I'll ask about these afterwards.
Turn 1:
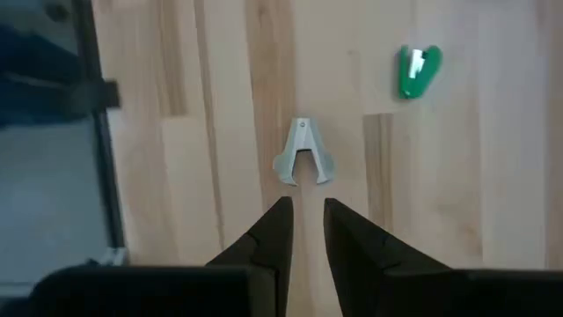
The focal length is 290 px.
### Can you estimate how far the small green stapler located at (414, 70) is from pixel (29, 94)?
34.3 cm.

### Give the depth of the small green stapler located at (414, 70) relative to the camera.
20.7 cm.

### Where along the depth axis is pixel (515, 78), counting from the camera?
21.0 cm.

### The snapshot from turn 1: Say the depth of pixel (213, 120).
24.6 cm.

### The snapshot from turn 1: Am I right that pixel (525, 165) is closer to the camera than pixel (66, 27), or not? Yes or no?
Yes.

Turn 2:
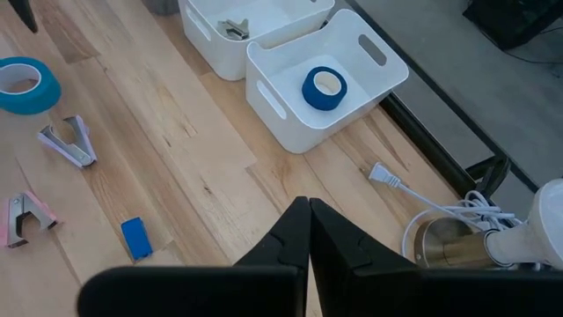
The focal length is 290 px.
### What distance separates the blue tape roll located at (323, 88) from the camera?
41.2 cm.

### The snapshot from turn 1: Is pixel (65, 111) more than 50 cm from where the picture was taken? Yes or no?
No.

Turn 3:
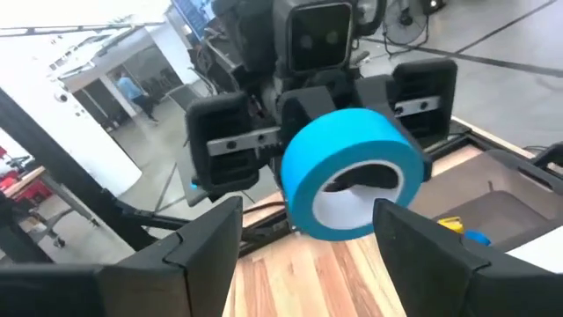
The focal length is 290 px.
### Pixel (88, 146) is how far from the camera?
358.7 cm.

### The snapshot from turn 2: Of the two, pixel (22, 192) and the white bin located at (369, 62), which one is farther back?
The white bin located at (369, 62).

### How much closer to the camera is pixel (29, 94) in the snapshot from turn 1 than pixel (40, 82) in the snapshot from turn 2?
4.3 cm.

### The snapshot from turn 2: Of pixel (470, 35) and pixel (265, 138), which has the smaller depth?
Pixel (265, 138).

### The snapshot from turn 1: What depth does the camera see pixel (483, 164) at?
21.9 cm.

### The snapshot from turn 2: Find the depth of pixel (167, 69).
38.9 cm.

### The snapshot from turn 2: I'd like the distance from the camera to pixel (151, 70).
38.2 cm.

